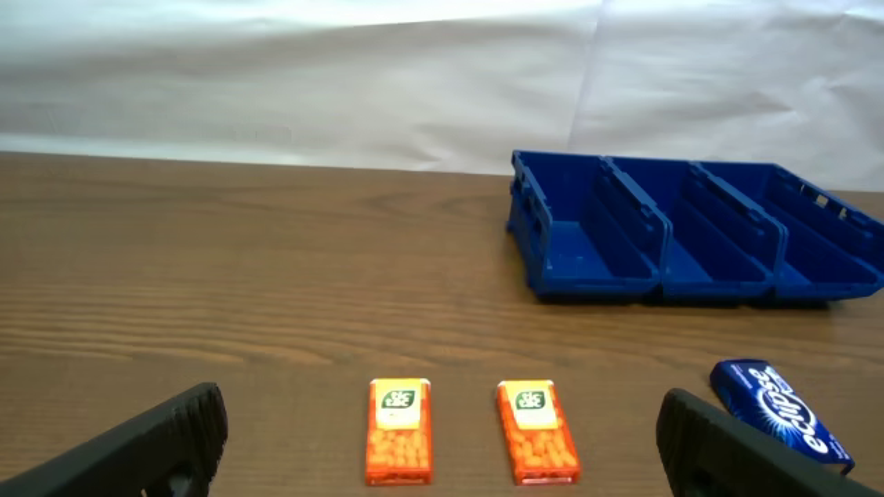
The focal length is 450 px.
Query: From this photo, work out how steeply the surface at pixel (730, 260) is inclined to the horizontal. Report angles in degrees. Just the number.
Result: 89
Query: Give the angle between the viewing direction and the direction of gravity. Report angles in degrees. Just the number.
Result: 57
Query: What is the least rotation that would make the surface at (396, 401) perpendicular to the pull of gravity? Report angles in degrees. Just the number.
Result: 2
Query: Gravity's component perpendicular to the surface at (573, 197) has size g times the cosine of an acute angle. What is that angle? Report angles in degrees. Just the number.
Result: 88
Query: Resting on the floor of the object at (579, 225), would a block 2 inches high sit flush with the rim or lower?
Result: yes
